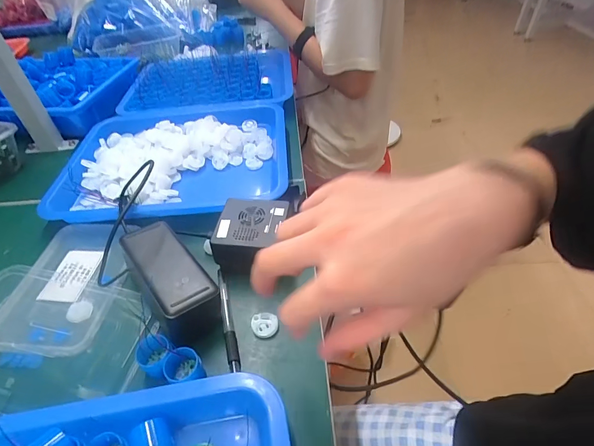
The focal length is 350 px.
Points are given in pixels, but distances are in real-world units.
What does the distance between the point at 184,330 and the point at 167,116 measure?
41.2 centimetres

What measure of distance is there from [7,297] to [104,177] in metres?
0.197

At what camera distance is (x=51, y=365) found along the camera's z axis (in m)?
0.318

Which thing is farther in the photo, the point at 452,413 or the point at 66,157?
the point at 66,157

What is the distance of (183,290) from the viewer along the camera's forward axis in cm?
31.3

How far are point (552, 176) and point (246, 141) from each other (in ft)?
1.316

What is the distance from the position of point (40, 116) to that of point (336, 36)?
54.9 centimetres

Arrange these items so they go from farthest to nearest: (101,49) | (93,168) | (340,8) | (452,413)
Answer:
(101,49)
(340,8)
(93,168)
(452,413)

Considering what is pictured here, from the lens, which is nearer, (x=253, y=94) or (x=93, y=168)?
(x=93, y=168)

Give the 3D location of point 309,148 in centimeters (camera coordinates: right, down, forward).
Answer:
(2.8, -19.3, 89.9)

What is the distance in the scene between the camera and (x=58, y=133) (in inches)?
23.42

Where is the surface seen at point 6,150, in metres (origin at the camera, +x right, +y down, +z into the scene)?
(-0.463, -0.116, 0.529)

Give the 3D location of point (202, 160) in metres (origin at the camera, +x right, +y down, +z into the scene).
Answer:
(-0.146, -0.096, 0.525)

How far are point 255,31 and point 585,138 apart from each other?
0.894 m

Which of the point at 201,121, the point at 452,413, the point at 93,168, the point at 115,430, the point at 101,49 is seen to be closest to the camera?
the point at 115,430

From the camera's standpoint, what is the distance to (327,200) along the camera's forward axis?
19.1cm

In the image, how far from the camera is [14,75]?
0.507 metres

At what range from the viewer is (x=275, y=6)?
2.360ft

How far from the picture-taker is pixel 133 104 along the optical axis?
624mm

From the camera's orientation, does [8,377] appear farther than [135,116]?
No

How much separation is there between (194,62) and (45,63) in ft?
1.013

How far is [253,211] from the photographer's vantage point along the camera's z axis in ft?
1.281

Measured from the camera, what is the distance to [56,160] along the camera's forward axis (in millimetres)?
580
